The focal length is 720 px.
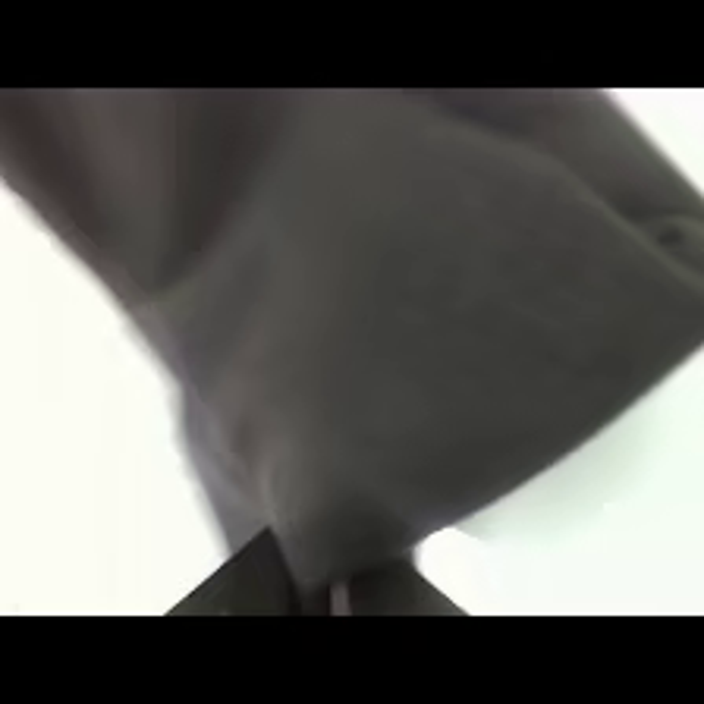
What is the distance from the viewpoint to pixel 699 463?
18.1 centimetres
